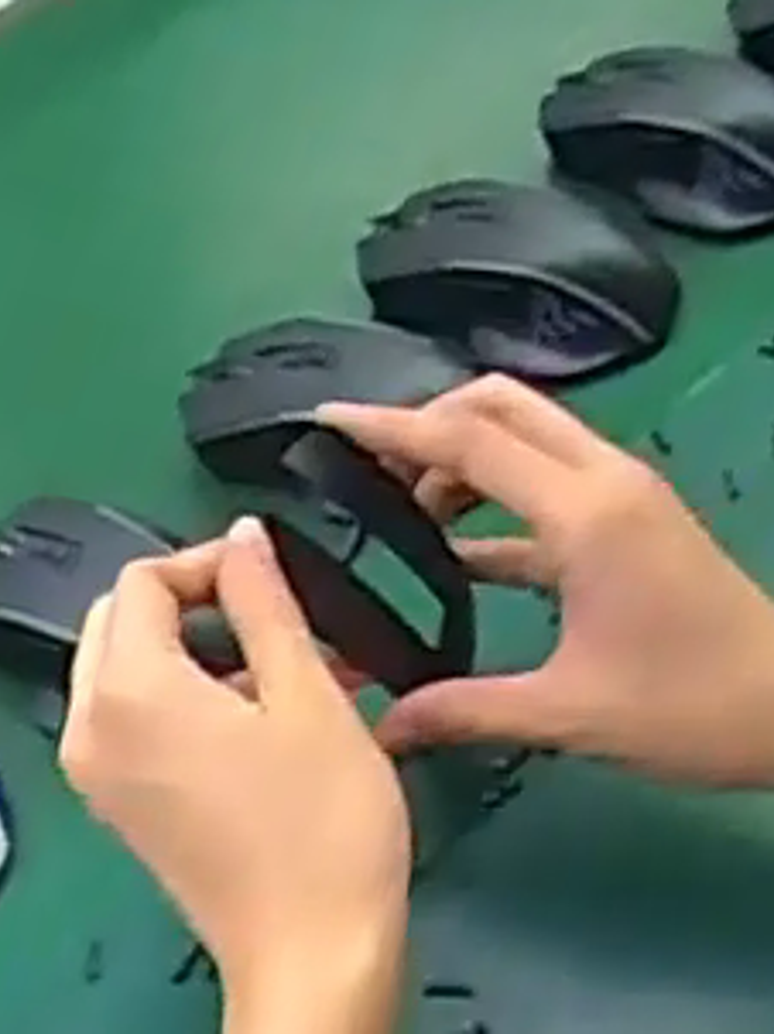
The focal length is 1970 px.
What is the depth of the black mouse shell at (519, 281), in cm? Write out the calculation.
Endpoints: (377, 216), (663, 346)
Real span ≈ 11.5 cm
Apparent span = √((663 - 377)² + (346 - 216)²) = 314 px
Distance = focal length · real span / apparent span = 1970 · 11.5 / 314 = 72.1 cm
